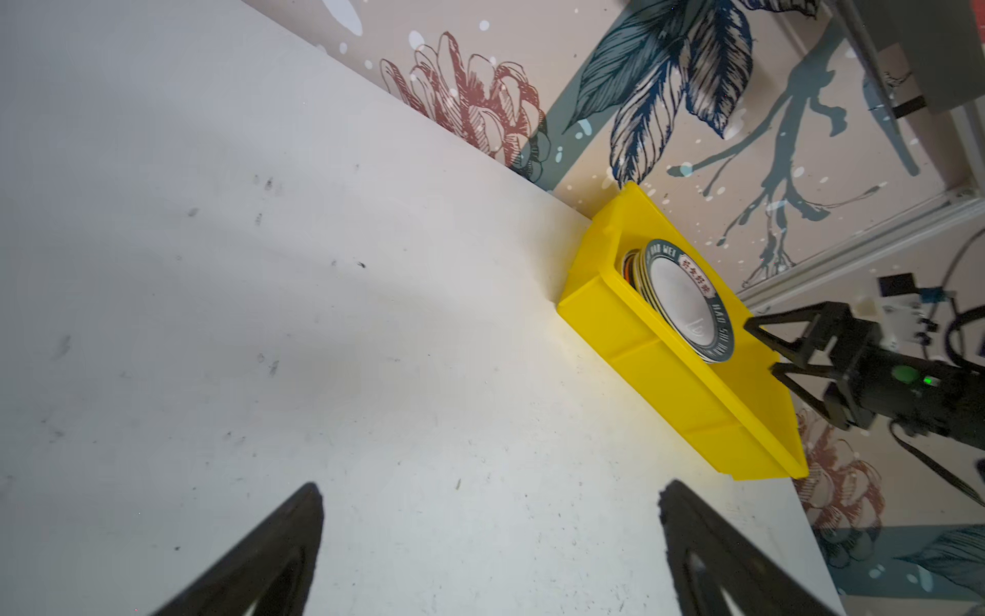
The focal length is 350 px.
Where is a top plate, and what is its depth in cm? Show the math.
Pixel: (683, 304)
Edges: (639, 250), (734, 347)
Apparent size = √((734 - 639)² + (347 - 250)²) = 136 px
True size ≈ 19.2 cm
Depth = focal length · true size / apparent size = 350 · 19.2 / 136 = 49.4 cm
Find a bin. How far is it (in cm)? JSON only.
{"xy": [655, 373], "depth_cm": 42.9}
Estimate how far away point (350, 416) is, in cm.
24.8
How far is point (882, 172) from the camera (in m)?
0.563
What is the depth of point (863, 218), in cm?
63.4
